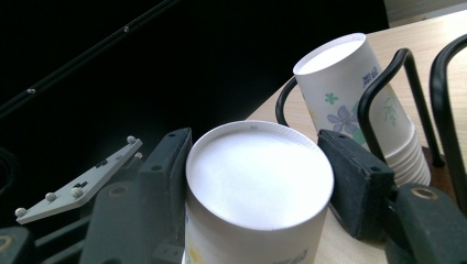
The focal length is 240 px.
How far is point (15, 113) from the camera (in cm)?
89.8
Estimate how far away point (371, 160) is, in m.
0.075
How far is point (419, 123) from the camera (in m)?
0.263
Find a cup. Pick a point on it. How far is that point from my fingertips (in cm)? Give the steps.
Where the fingertips would meet: at (252, 145), depth ≈ 11.2 cm
Cup: at (260, 177), depth ≈ 8.4 cm
Ahead = object depth - fingertip depth = 8.4 - 11.2 = -2.8 cm
Right of the fingertips ≈ 0.1 cm
Down from the fingertips ≈ 1.0 cm
Straight-line distance = sqrt(ahead^2 + right^2 + down^2) = sqrt((-2.8)^2 + 0.1^2 + 1.0^2) = 3.0 cm
